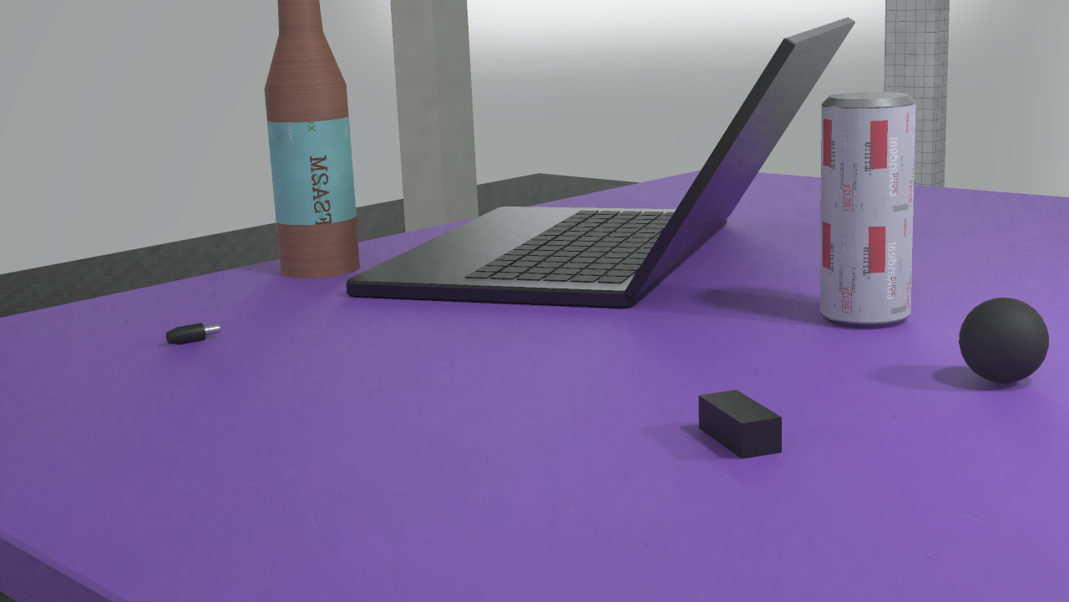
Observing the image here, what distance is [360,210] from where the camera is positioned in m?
6.161

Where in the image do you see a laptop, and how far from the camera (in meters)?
(609, 238), 1.022 meters

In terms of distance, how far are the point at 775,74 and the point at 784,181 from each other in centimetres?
56.4

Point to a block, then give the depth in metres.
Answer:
(740, 424), 0.582 metres

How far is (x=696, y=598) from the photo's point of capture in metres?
0.456

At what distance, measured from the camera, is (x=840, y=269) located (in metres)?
0.781

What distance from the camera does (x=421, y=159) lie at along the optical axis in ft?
6.936

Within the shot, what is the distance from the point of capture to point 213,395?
27.98 inches

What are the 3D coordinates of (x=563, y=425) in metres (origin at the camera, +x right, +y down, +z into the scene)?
(0.014, 0.059, 0.639)

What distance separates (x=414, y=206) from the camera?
214.8 cm

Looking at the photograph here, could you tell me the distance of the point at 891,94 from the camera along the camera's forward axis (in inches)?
30.64

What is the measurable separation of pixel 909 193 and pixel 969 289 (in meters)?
0.128

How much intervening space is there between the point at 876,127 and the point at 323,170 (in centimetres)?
41.1

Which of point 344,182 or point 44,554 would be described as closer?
point 44,554

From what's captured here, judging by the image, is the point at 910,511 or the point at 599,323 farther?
the point at 599,323

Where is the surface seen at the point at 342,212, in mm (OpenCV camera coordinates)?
(-142, -65, 990)

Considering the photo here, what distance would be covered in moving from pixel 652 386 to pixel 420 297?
25.6 centimetres

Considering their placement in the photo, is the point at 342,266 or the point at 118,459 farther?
the point at 342,266

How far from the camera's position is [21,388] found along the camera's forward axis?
2.428ft
